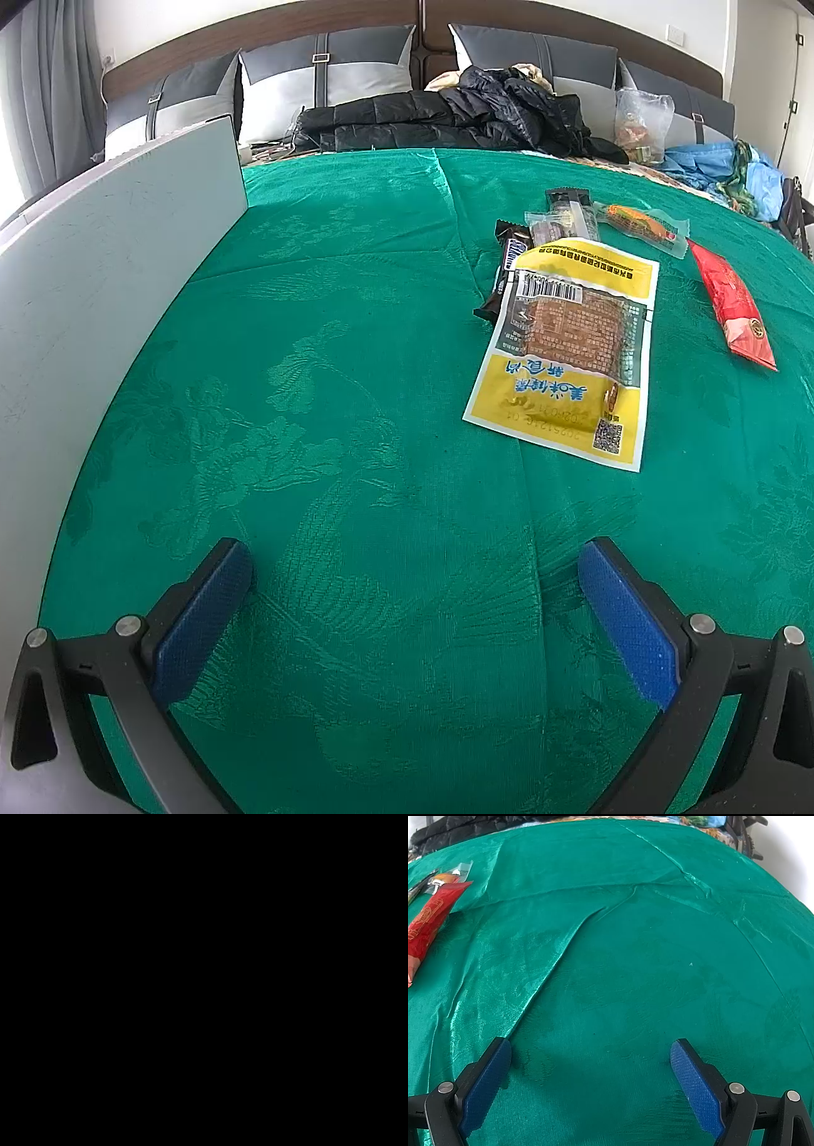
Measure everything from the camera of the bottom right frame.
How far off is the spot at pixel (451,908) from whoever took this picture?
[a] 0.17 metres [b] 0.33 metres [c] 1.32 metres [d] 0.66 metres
[a] 0.17 metres
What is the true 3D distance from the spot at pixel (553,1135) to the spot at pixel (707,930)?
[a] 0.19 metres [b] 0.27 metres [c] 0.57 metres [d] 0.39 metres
[a] 0.19 metres
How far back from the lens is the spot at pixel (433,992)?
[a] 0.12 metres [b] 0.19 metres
[a] 0.12 metres
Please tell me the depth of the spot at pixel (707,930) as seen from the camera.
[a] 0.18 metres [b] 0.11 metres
[a] 0.18 metres
